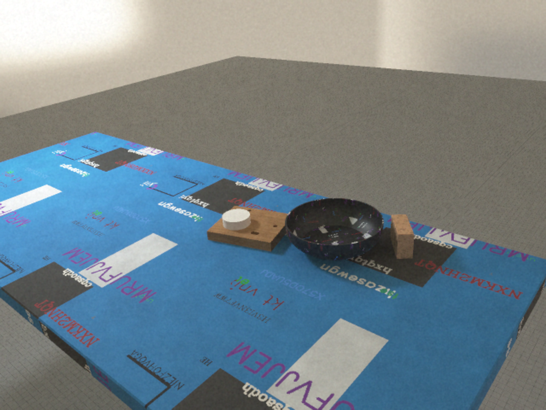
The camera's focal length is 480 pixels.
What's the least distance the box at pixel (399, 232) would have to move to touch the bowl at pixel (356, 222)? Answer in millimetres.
15 mm.

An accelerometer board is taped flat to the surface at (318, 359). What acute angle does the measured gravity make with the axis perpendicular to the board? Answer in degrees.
0°.

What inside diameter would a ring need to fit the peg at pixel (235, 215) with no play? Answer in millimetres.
47 mm.

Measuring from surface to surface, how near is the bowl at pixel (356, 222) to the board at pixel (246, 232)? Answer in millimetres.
17 mm.

